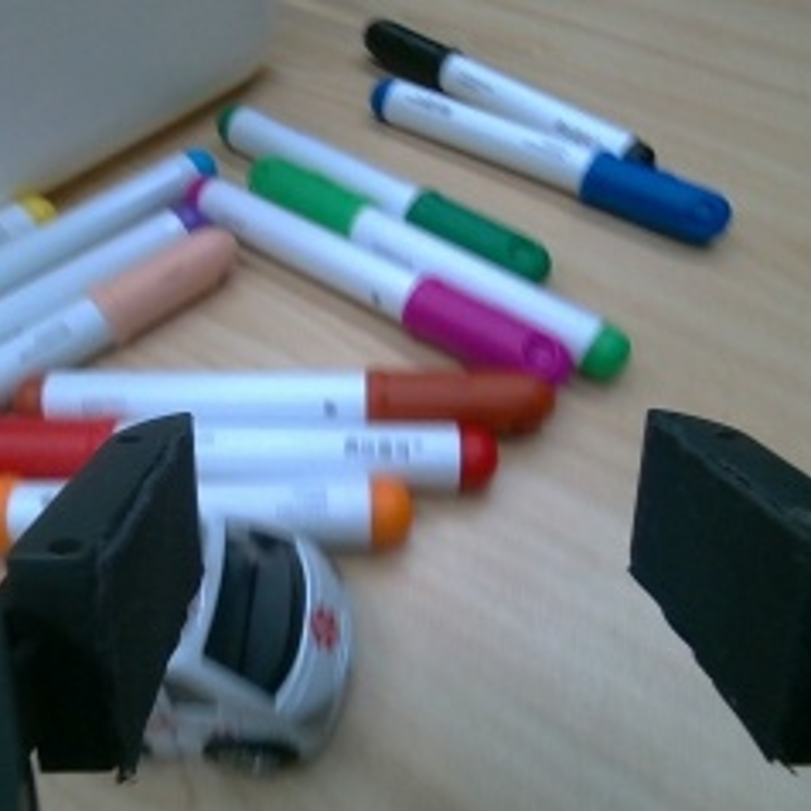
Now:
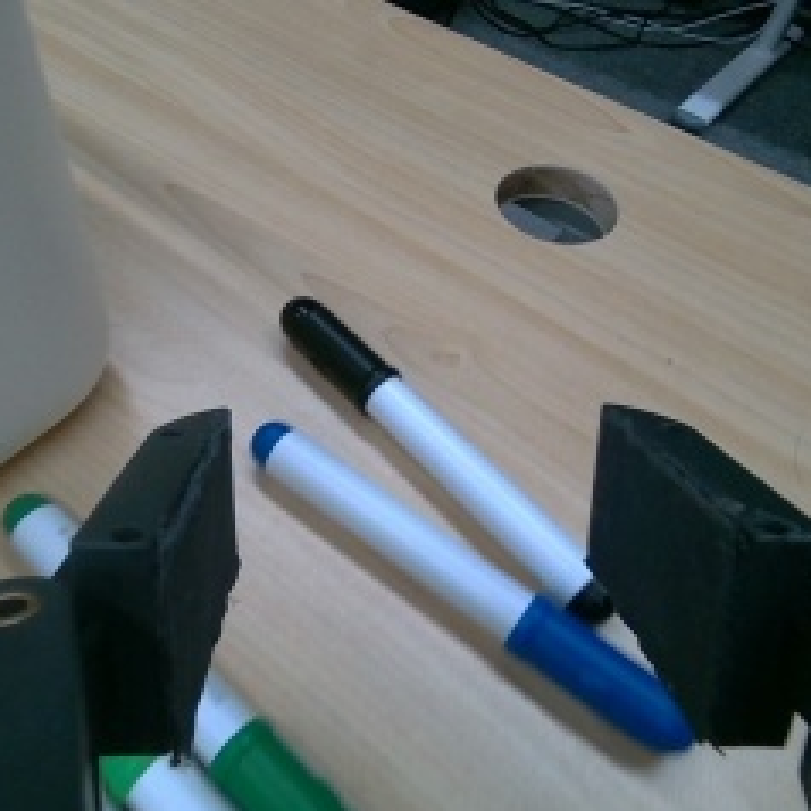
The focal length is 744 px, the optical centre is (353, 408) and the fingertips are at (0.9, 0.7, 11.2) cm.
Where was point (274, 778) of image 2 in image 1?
[449, 215]
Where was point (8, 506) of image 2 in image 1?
[219, 119]
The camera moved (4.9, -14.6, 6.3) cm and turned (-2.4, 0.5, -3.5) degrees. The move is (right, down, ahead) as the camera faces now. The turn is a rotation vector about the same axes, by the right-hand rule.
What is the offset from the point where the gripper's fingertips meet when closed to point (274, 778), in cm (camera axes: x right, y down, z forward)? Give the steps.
In image 1: (449, 215)
Lens distortion: small
With the camera's turn undone = (449, 215) rotated by (2.4, -0.5, 3.5) degrees = (456, 188)
Shift in y = 188 - 778 = -590 px
Pixels from centre = 188 - 408 = -220 px
Depth = (focal length * move down - pixels from centre * move ahead) / shift = (744 * (-14.6) - (-220) * 6.3) / (-590) = (-10862.4 - (-1386)) / (-590) = -9476.4 / (-590) = 16.1 cm
Right of the camera = (x - centre x) * depth / focal length = (274 - 353) * 16.1 / 744 = -1.7 cm
Down from the camera = (y - centre y) * depth / focal length = (778 - 408) * 16.1 / 744 = 8.0 cm
Offset = (right, down, depth) - fingertips = (-1.7, 8.0, 16.1) - (0.9, 0.7, 11.2) = (-2.6, 7.3, 4.9) cm
Between the fingers? no
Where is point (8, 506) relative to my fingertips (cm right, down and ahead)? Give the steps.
In image 1: (219, 119)
Lens distortion: small
With the camera's turn undone = (219, 119) rotated by (2.4, -0.5, 3.5) degrees = (229, 74)
Shift in y = 74 - 506 = -432 px
Pixels from centre = 74 - 408 = -334 px
Depth = (focal length * move down - pixels from centre * move ahead) / shift = (744 * (-14.6) - (-334) * 6.3) / (-432) = (-10862.4 - (-2104.2)) / (-432) = -8758.2 / (-432) = 20.3 cm
Right of the camera = (x - centre x) * depth / focal length = (8 - 353) * 20.3 / 744 = -9.4 cm
Down from the camera = (y - centre y) * depth / focal length = (506 - 408) * 20.3 / 744 = 2.7 cm
Offset = (right, down, depth) - fingertips = (-9.4, 2.7, 20.3) - (0.9, 0.7, 11.2) = (-10.3, 2.0, 9.1) cm
Between the fingers? no
